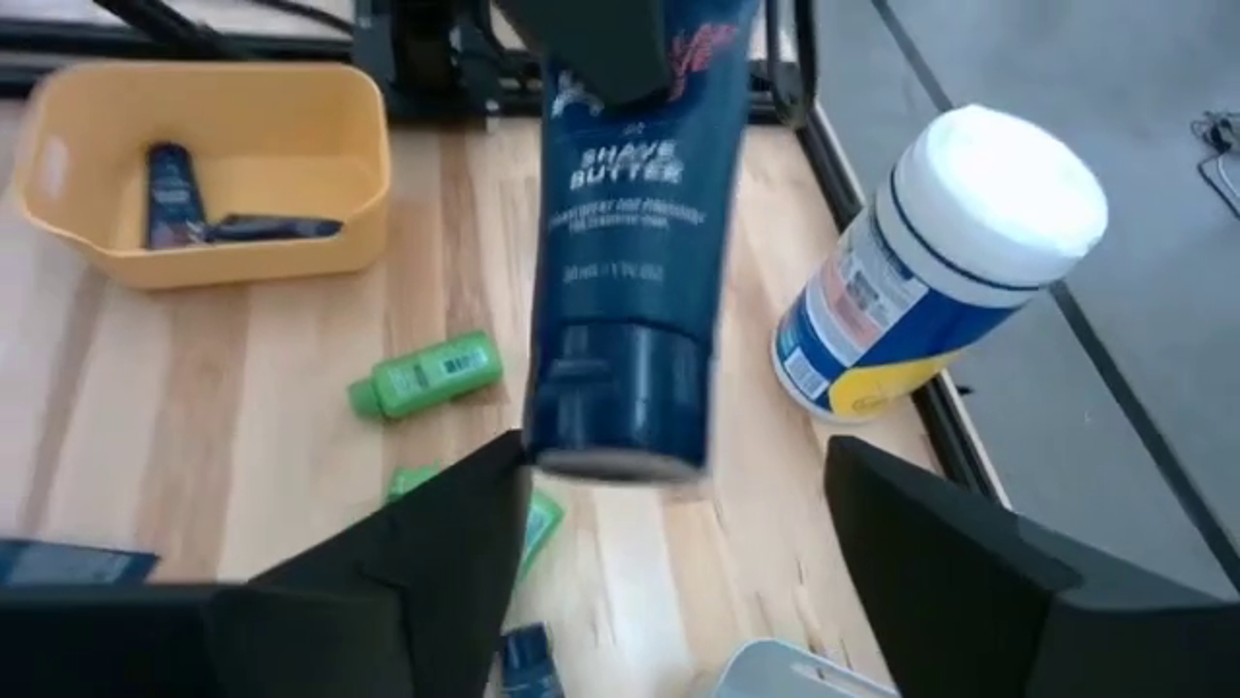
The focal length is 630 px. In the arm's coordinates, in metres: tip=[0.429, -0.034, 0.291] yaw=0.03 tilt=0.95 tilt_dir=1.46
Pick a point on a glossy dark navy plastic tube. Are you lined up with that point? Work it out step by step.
Glossy dark navy plastic tube: at (624, 272)
Where the gripper would land if lowered straight down: (684, 464)
Offset right in the picture: about -0.015 m
Offset up in the picture: about 0.017 m
Picture right, in the arm's axes = (cos(yaw), sin(yaw)) = (cos(0.03), sin(0.03)) = (1.000, 0.030)
Picture up, in the arm's axes = (-sin(yaw), cos(yaw)) = (-0.030, 1.000)
Move = offset right * picture right + offset up * picture up = -0.015 * (1.000, 0.030) + 0.017 * (-0.030, 1.000) = (-0.016, 0.017) m
Goal = tip + move = (0.429, -0.034) + (-0.016, 0.017) = (0.413, -0.017) m
Length of the move = sqrt((-0.016)^2 + 0.017^2) = 0.023 m
Lined up (within 0.02 m)? 0.023 >= 0.02, so no
